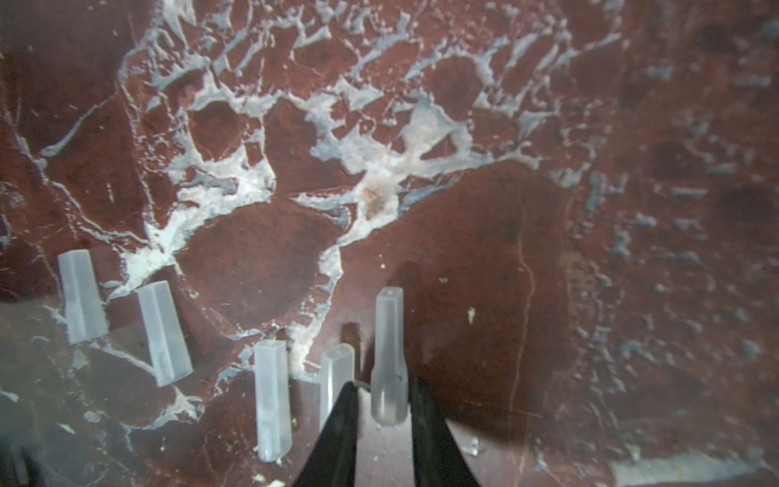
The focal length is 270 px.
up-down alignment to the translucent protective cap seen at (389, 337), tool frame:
up 2.2 centimetres
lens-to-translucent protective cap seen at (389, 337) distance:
8.8 centimetres
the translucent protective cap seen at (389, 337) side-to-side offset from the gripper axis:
right 0.2 centimetres
